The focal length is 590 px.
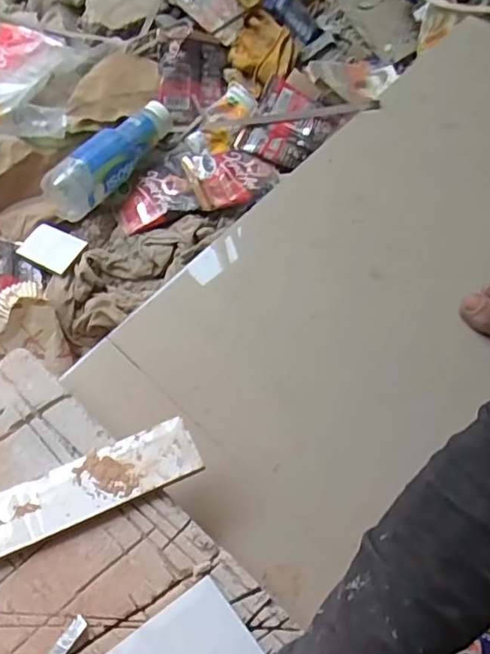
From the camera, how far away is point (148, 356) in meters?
0.58

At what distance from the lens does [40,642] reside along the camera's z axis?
40.6 cm

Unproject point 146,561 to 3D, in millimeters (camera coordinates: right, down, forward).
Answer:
(-77, 184, 437)

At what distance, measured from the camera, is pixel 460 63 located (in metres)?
0.74

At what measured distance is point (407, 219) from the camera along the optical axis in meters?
0.66

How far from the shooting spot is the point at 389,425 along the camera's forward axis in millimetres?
563

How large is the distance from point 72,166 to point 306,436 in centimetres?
38.9

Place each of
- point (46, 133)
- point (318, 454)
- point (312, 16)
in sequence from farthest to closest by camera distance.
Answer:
point (312, 16) > point (46, 133) > point (318, 454)

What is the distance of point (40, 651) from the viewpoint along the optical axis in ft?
1.32

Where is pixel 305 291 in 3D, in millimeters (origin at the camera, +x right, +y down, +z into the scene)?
(60, -34, 618)

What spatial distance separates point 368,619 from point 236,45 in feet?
2.37

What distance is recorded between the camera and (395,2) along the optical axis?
35.82 inches

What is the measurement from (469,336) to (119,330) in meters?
0.35

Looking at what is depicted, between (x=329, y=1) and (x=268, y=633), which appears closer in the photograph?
(x=268, y=633)

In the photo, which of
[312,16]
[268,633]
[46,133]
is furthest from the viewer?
[312,16]

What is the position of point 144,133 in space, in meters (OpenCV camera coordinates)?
(-0.121, -0.227, 0.719)

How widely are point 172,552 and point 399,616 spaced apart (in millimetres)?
201

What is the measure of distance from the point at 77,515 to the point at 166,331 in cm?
21.5

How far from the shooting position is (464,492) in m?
0.32

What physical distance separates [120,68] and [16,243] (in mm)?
251

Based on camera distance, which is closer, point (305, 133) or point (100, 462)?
point (100, 462)

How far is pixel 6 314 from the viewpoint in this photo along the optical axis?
0.61m
